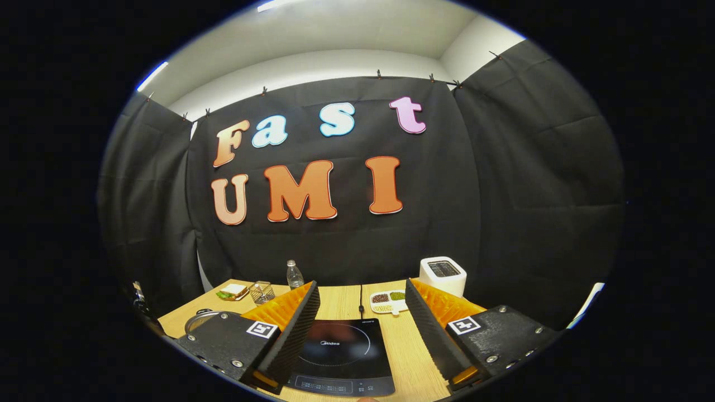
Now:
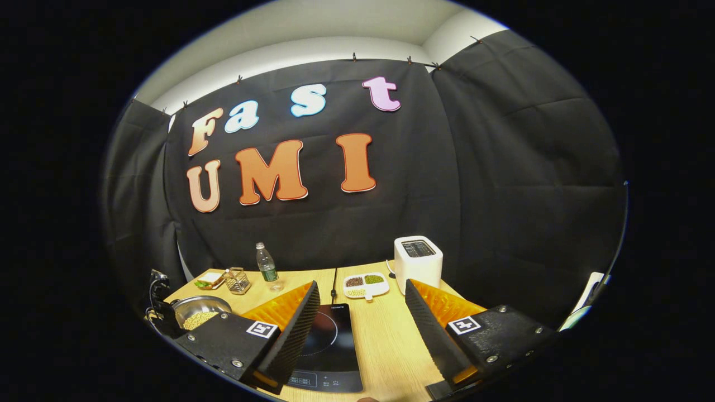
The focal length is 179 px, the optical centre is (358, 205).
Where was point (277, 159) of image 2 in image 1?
[308, 179]
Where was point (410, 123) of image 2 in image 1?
[435, 145]
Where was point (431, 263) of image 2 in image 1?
[455, 282]
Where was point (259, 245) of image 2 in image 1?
[290, 263]
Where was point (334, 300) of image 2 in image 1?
[362, 315]
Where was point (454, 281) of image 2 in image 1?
[470, 298]
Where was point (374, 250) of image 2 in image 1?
[398, 268]
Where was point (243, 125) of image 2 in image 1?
[271, 140]
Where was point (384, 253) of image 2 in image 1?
[407, 271]
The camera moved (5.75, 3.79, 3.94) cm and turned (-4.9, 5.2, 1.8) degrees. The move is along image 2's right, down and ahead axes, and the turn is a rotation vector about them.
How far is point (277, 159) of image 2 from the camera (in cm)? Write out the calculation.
Same point in image 1: (308, 179)
Lens distortion: too large to triangulate
Estimated depth: about 78.8 cm
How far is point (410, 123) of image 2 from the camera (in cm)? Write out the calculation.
Same point in image 1: (435, 145)
Lens distortion: too large to triangulate
Estimated depth: about 84.5 cm
